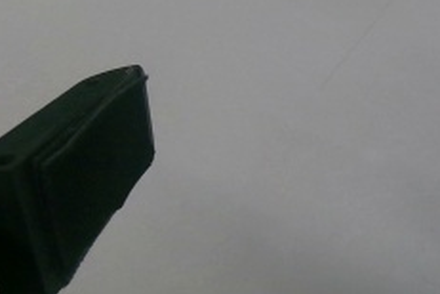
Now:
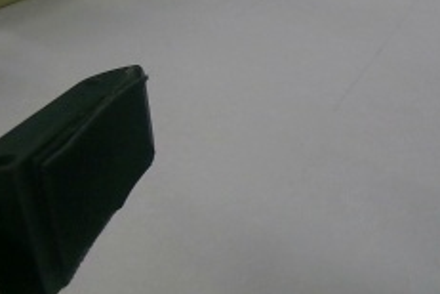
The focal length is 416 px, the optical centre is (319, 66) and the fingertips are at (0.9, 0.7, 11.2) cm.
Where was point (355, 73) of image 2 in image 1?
[342, 53]
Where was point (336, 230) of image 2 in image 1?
[320, 212]
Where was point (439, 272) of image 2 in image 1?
[426, 255]
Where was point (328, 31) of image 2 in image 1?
[316, 9]
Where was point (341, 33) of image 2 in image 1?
[329, 12]
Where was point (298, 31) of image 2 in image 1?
[285, 9]
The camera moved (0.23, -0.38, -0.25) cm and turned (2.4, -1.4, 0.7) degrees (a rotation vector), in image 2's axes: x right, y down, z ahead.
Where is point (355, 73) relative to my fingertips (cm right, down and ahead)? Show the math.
In image 1: (342, 53)
Lens distortion: small
Corrected for the turn = (342, 53) rotated by (-2.4, 1.4, -0.7) degrees = (352, 70)
Parallax in x = 352 - 355 = -3 px, too small to triangulate
Depth ≈ 25.2 cm
Right of the camera = (x - centre x) · depth / focal length = (355 - 319) · 25.2 / 416 = 2.2 cm
Down from the camera = (y - centre y) · depth / focal length = (73 - 66) · 25.2 / 416 = 0.4 cm
From the fingertips = (right, down, depth) - fingertips = (2.2, 0.4, 25.2) - (0.9, 0.7, 11.2) = (1.3, -0.3, 14.0) cm
If I closed now, would that point be between the fingertips? no
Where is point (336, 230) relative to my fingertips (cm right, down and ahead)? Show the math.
In image 1: (320, 212)
Lens distortion: small
Corrected for the turn = (320, 212) rotated by (-2.4, 1.4, -0.7) degrees = (332, 232)
Parallax in x = 332 - 336 = -4 px, too small to triangulate
Depth ≈ 16.2 cm
Right of the camera = (x - centre x) · depth / focal length = (336 - 319) · 16.2 / 416 = 0.7 cm
Down from the camera = (y - centre y) · depth / focal length = (230 - 66) · 16.2 / 416 = 6.4 cm
From the fingertips = (right, down, depth) - fingertips = (0.7, 6.4, 16.2) - (0.9, 0.7, 11.2) = (-0.2, 5.7, 5.0) cm
If I closed now, would that point be between the fingertips? no
